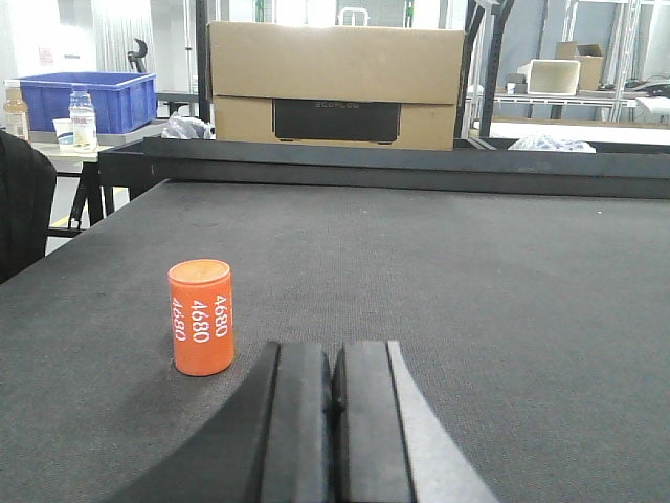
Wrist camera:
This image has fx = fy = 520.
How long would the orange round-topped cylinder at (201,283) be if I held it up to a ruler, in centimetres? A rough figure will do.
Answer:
9 cm
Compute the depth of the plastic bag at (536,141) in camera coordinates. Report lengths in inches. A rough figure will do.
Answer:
67 in
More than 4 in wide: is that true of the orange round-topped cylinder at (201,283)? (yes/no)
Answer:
no
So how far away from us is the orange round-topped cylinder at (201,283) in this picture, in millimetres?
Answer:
365 mm
